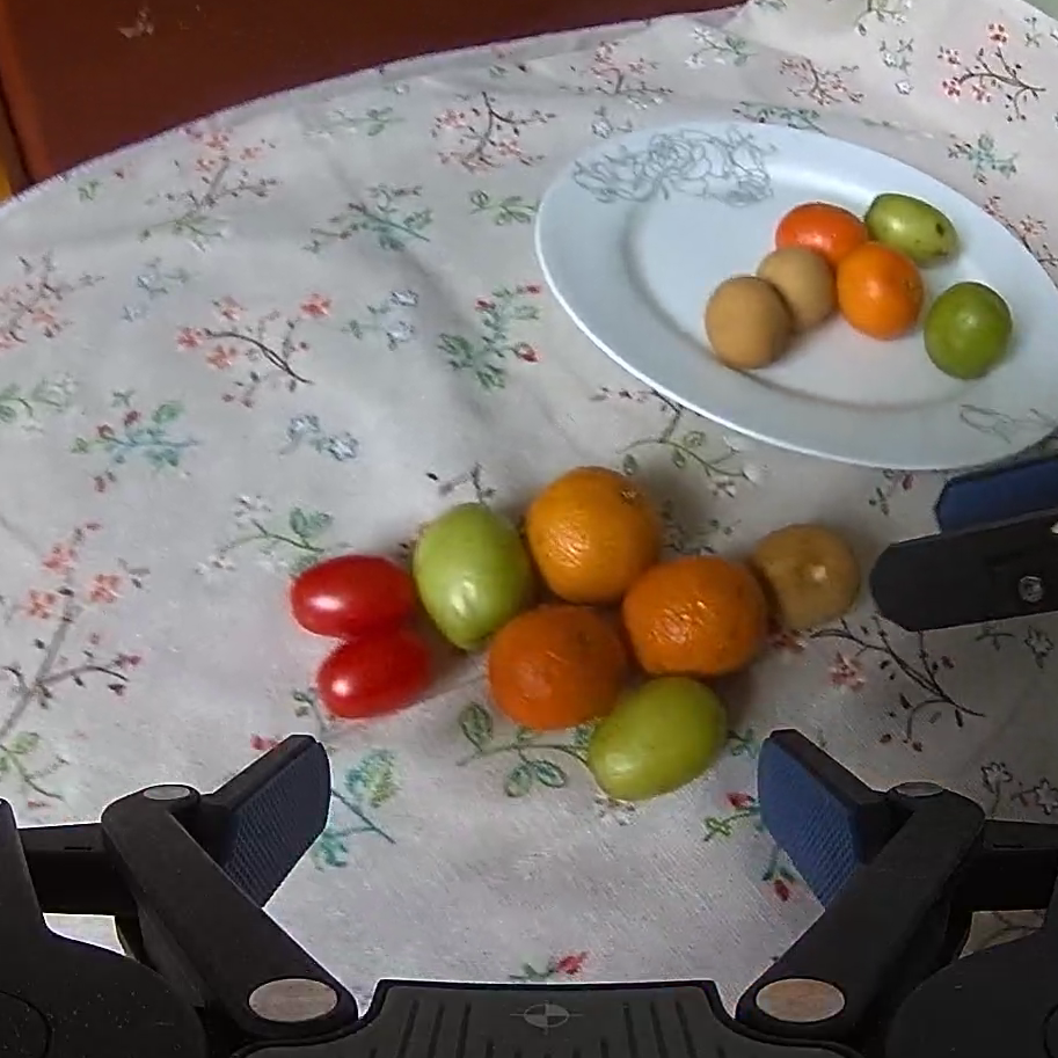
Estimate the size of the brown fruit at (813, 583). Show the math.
Real size ≈ 2.5 cm
Endpoints: (787, 526), (831, 620)
Size in pixels = √((831 - 787)² + (620 - 526)²) = 104 px
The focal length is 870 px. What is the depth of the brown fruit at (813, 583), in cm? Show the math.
Distance from the camera = focal length × real size / size in pixels = 870 × 2.5 / 104 = 20.9 cm
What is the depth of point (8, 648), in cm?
20.0
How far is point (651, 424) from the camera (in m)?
0.26
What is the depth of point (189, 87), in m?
0.32
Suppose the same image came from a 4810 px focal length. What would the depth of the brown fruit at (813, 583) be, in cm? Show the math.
Distance from the camera = focal length × real size / size in pixels = 4810 × 2.5 / 104 = 115.6 cm
